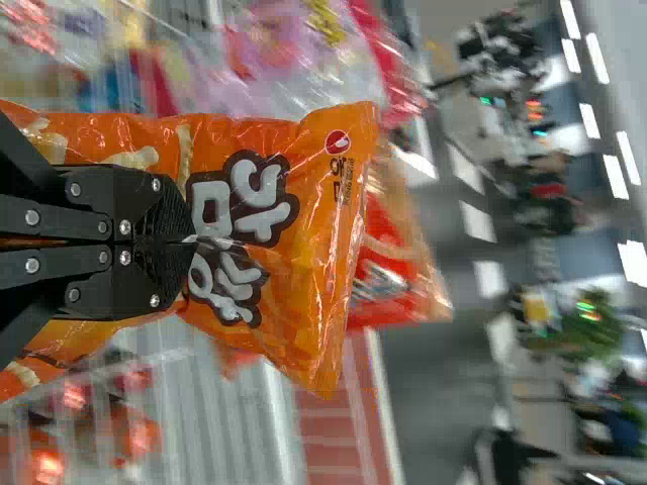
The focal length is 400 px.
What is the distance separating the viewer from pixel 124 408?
428mm

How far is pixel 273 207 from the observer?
0.605 ft

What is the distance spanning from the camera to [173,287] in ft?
0.532

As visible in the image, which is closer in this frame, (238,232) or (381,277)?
(238,232)

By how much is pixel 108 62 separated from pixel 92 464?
1.528ft

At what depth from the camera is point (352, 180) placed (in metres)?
0.195

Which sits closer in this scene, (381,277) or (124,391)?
(381,277)

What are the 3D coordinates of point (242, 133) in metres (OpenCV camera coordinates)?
(-0.043, -0.053, 0.198)

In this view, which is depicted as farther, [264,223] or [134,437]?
[134,437]

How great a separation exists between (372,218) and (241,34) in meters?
0.205

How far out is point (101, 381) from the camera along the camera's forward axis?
0.422 m

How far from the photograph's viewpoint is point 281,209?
0.183 metres

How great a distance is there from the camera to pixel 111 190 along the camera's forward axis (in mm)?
127

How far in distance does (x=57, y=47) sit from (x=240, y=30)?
0.930 ft

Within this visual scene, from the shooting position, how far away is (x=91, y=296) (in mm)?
122

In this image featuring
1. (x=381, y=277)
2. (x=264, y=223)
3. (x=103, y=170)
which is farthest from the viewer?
(x=381, y=277)

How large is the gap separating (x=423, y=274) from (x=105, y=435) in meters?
0.372

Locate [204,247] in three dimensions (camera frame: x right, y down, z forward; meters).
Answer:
(-0.057, 0.003, 0.185)

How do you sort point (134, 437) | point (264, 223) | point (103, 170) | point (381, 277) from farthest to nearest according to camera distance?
1. point (134, 437)
2. point (381, 277)
3. point (264, 223)
4. point (103, 170)

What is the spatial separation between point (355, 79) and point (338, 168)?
194 mm

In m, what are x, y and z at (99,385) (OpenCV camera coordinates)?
(-0.243, 0.155, 0.419)

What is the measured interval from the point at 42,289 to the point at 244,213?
0.091 metres

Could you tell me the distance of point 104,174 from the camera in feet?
0.406
